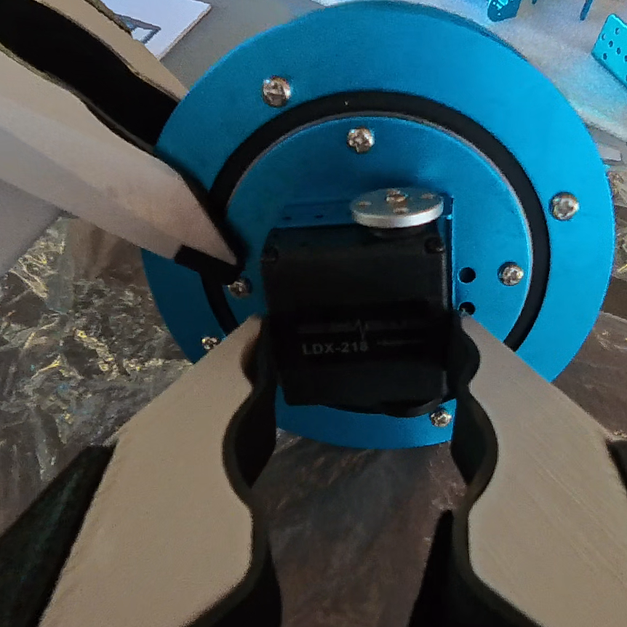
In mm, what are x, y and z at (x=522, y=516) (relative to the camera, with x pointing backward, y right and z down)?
(-75, 29, 28)

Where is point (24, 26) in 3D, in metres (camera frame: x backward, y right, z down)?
(-0.169, -0.073, -0.072)

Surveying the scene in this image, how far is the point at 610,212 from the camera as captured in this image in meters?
0.14

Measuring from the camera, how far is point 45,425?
19.7cm

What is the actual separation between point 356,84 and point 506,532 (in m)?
0.10

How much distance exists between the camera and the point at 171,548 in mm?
74

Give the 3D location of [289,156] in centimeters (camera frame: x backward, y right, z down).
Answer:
(-13.9, -0.5, -3.4)

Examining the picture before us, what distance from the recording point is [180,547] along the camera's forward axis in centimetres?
7.4

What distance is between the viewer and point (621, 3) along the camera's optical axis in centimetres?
39.1

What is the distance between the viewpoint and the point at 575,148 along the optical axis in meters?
0.13

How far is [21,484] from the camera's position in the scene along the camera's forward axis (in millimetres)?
185

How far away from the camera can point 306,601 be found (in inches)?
6.43

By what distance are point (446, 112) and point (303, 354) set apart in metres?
0.06

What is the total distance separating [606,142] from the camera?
1.004 feet
